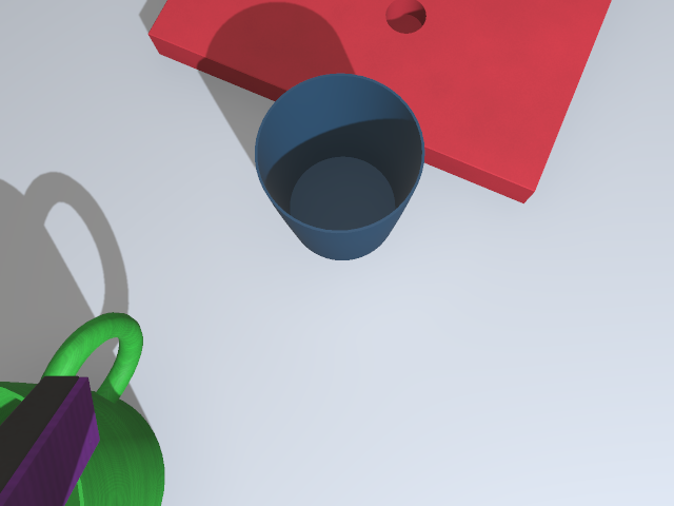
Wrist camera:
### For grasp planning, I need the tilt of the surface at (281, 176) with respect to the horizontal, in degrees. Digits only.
85

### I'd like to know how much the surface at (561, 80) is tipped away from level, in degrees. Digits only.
0

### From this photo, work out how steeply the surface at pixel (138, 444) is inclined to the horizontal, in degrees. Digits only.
87

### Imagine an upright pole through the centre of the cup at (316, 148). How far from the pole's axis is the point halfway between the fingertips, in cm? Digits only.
9

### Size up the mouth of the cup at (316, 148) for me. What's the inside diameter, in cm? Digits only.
6

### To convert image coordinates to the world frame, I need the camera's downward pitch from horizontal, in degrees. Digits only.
77

